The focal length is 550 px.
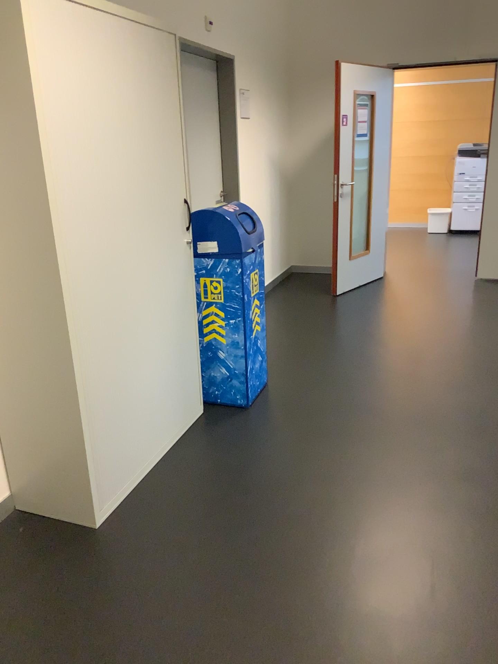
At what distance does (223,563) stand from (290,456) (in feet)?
2.42

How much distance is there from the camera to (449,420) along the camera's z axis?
9.30 feet

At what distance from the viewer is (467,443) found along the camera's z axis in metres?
2.62

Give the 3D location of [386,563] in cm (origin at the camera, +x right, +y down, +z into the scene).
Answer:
(48, 82, 190)

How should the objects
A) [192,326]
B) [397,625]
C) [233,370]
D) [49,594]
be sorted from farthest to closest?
1. [233,370]
2. [192,326]
3. [49,594]
4. [397,625]

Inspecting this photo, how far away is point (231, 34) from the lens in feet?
13.1

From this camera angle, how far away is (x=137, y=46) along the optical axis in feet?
6.99

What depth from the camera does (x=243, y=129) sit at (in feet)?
14.9

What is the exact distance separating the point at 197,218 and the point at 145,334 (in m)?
0.69

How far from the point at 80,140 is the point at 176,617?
1577 mm

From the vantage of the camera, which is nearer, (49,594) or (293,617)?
(293,617)

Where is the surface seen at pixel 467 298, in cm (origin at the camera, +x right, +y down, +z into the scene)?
(194, -23, 488)

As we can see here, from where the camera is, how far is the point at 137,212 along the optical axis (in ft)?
7.32

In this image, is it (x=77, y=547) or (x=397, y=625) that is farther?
(x=77, y=547)

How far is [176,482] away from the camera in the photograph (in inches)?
94.4

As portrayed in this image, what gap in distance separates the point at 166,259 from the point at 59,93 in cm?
91

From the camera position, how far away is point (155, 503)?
226 centimetres

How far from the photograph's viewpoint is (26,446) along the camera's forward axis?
214 centimetres

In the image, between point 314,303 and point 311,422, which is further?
point 314,303

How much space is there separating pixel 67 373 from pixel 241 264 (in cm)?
128

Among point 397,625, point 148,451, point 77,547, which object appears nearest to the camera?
point 397,625

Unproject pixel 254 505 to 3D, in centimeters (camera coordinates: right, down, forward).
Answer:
(3, 73, 223)

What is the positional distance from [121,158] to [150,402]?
105 cm
